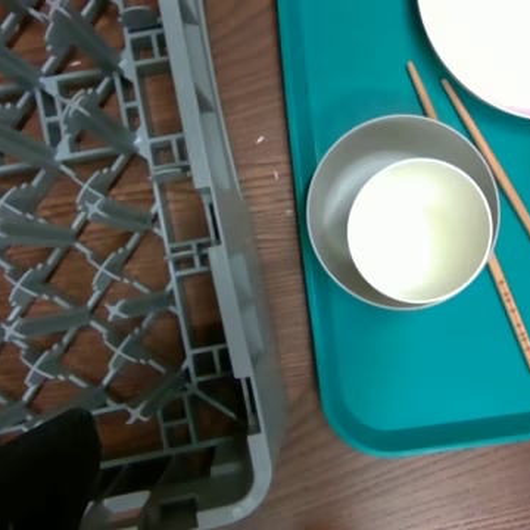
> Would turning the camera to the right make the teal tray located at <427, 387> drift toward the edge of the frame?
no
> If arms enter from the left and right edges of the photo and the nearer arm always does the grasp, should the left arm take the teal tray located at <427, 387>?
no
